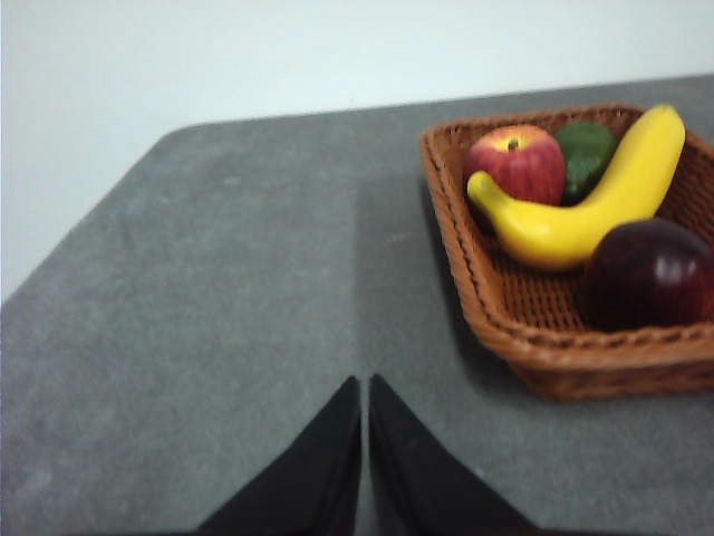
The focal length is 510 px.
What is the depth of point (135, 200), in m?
0.509
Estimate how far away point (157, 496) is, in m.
0.234
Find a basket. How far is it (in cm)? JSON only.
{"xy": [519, 307], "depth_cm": 30.4}
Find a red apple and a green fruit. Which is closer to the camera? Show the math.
Red apple: at (519, 155), depth ≈ 33.0 cm
Green fruit: at (588, 144), depth ≈ 36.9 cm
Comparison: 33.0 < 36.9
Closer: red apple
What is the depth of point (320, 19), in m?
0.639
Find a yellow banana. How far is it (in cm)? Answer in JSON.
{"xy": [553, 239], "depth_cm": 29.4}
